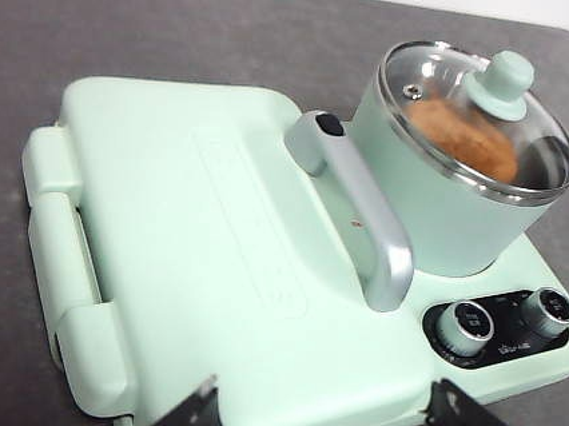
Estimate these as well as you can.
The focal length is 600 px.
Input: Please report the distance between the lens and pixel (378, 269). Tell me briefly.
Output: Approximately 0.332 m.
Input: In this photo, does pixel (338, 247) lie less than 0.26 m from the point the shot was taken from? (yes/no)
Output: no
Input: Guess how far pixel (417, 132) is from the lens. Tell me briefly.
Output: Close to 0.378 m.
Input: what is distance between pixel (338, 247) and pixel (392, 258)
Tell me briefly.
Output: My estimate is 0.049 m.
